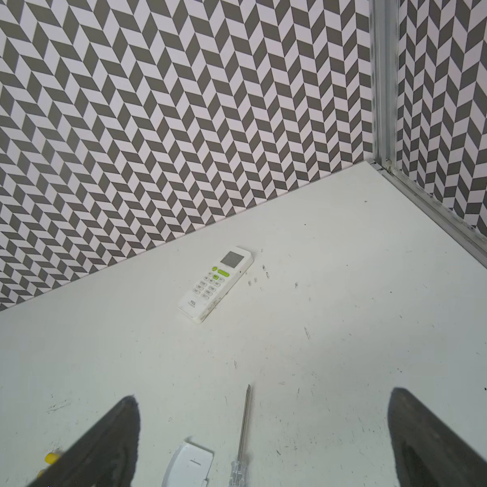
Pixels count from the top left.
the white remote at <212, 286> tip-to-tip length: 137 mm
